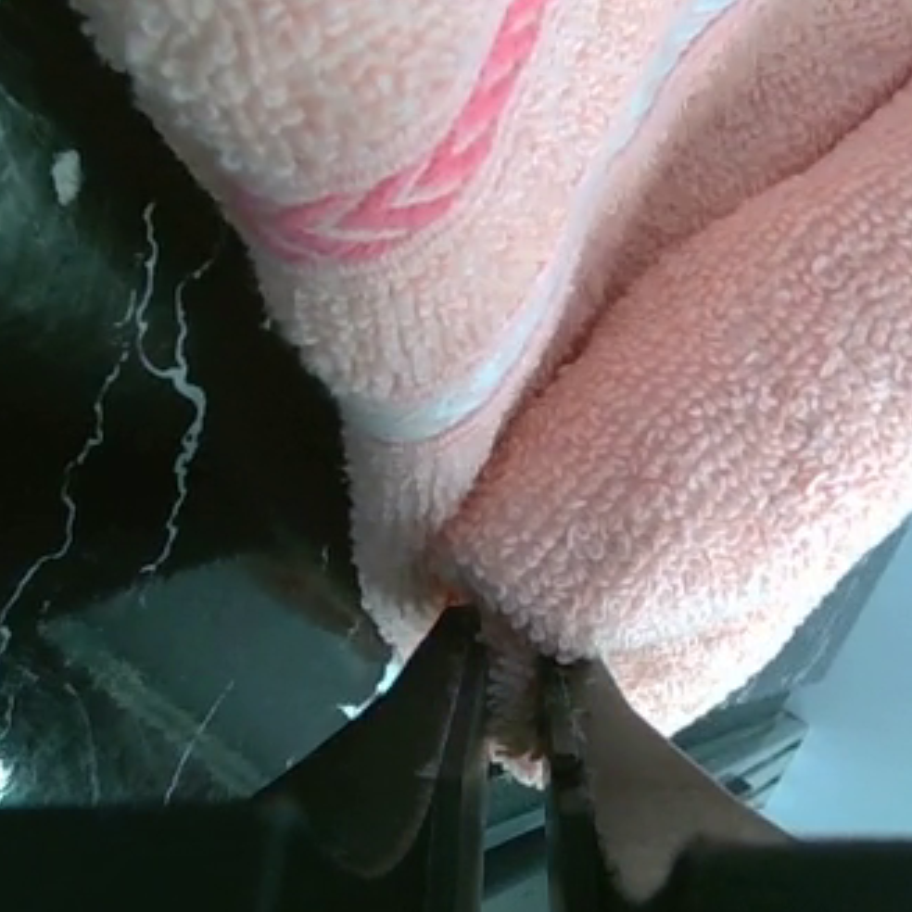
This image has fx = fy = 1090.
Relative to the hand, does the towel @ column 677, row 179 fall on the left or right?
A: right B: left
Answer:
A
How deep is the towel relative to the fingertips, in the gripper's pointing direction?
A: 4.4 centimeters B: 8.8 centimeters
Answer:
A
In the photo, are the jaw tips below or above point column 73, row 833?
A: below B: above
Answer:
B
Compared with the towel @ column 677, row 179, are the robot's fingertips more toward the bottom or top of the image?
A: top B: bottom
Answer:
B
